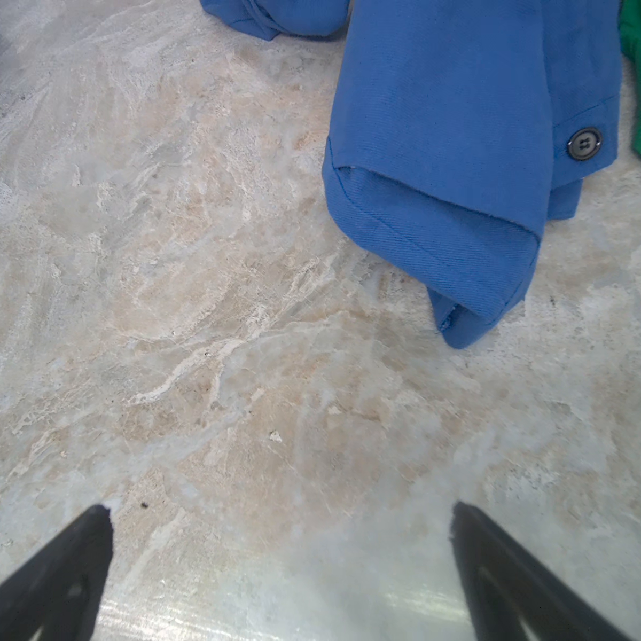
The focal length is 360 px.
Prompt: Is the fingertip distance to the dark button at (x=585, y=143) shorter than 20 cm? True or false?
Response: false

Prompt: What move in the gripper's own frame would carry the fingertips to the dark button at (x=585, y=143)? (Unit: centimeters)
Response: It's 21 cm right, 8 cm up and 21 cm forward.

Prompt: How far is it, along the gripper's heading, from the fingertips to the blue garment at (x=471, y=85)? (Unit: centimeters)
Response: Close to 18 cm.

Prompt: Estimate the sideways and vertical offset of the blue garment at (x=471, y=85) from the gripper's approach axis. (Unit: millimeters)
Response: You'd move 107 mm right and 106 mm up.

